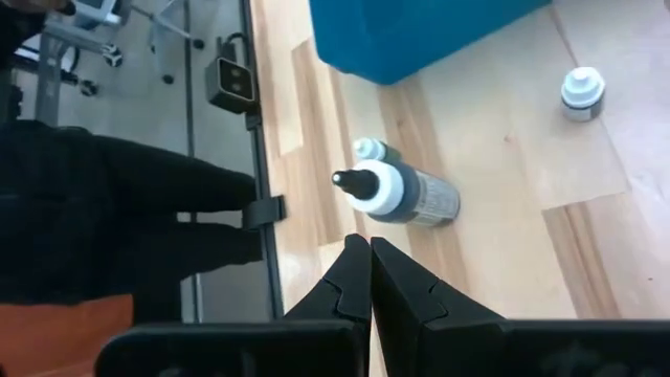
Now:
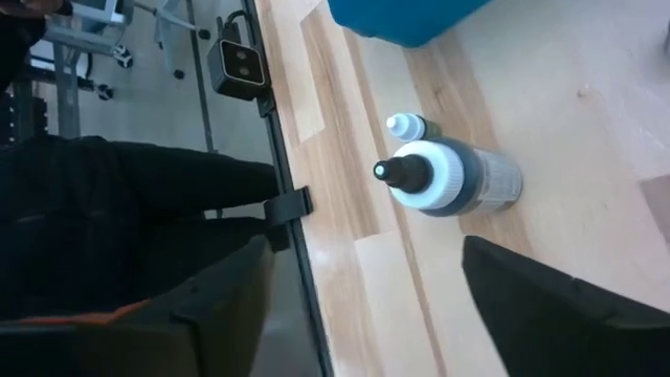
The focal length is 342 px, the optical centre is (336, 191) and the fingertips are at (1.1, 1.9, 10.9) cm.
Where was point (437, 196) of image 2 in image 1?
[380, 203]
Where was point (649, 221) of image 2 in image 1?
[547, 242]
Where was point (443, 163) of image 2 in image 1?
[388, 178]
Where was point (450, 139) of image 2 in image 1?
[402, 163]
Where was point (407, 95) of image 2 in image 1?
[376, 124]
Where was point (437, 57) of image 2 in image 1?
[402, 95]
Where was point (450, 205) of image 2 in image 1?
[393, 213]
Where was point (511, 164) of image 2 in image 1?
[450, 189]
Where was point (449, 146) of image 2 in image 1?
[394, 165]
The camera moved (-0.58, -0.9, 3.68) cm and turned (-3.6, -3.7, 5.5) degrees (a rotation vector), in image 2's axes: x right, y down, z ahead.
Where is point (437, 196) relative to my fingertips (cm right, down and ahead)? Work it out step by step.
Same point in image 1: (380, 203)
Lens distortion: small
Without the rotation = (380, 203) rotated by (3.6, 3.7, -5.5) degrees = (403, 176)
Disparity in x = 403 - 437 = -34 px
Pixels from centre = 403 - 336 = 67 px
Depth = (focal length * move right - pixels from centre * move ahead) / disparity = (342 * (-0.58) - 67 * 3.68) / (-34) = (-198.36 - 246.56) / (-34) = -444.92 / (-34) = 13.1 cm
Right of the camera = (x - centre x) * depth / focal length = (437 - 336) * 13.1 / 342 = 3.9 cm
Down from the camera = (y - centre y) * depth / focal length = (196 - 191) * 13.1 / 342 = 0.2 cm
From the fingertips = (right, down, depth) - fingertips = (3.9, 0.2, 13.1) - (1.1, 1.9, 10.9) = (2.8, -1.7, 2.2) cm
Would the fingertips close on that exact spot? no
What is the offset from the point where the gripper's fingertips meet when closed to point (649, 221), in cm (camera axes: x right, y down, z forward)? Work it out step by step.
Same point in image 1: (547, 242)
Lens distortion: small
Without the rotation = (547, 242) rotated by (3.6, 3.7, -5.5) degrees = (581, 200)
Disparity in x = 581 - 649 = -68 px
Pixels from centre = 581 - 336 = 245 px
Depth = (focal length * move right - pixels from centre * move ahead) / disparity = (342 * (-0.58) - 245 * 3.68) / (-68) = (-198.36 - 901.6) / (-68) = -1099.96 / (-68) = 16.2 cm
Right of the camera ≈ 15.1 cm
Down from the camera ≈ 1.5 cm
From the fingertips = (right, down, depth) - fingertips = (15.1, 1.5, 16.2) - (1.1, 1.9, 10.9) = (14.0, -0.4, 5.3) cm
Would the fingertips close on that exact spot? no
